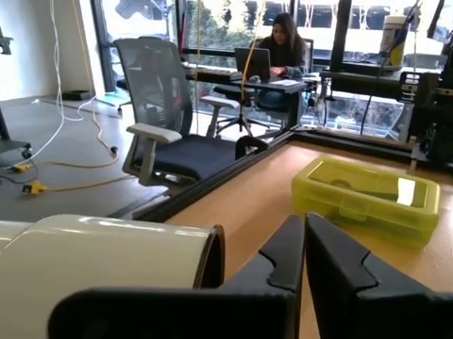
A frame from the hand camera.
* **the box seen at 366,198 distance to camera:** 430 mm
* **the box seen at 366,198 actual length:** 205 mm
